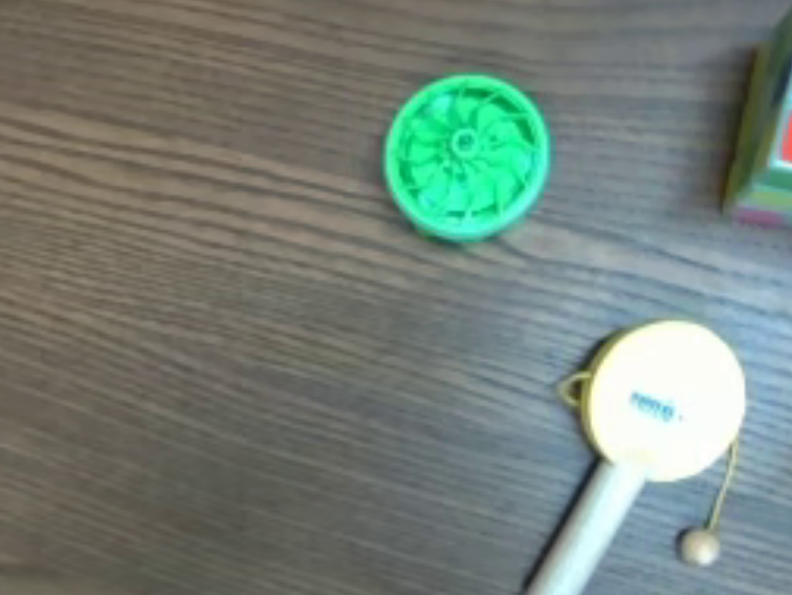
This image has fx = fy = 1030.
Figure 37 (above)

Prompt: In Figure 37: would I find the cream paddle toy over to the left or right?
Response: right

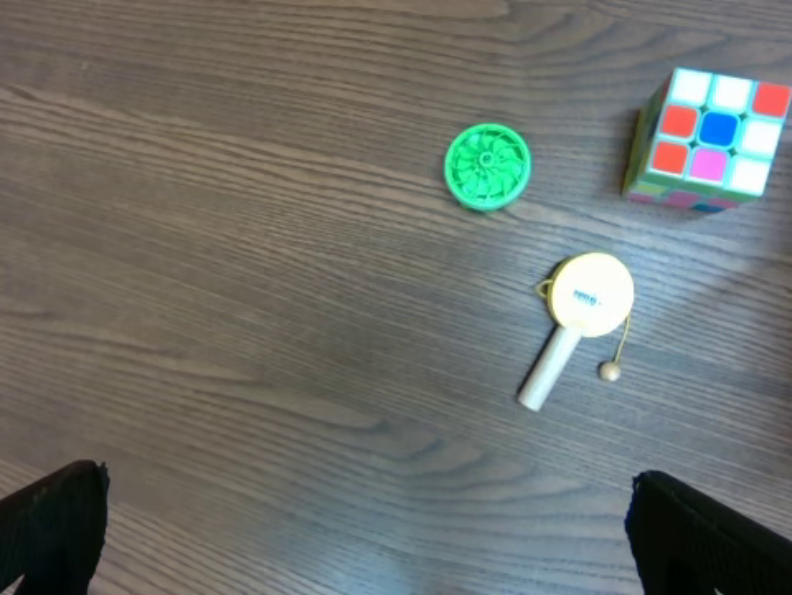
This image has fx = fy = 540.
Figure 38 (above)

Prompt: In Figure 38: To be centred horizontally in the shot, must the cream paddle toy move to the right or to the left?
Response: left

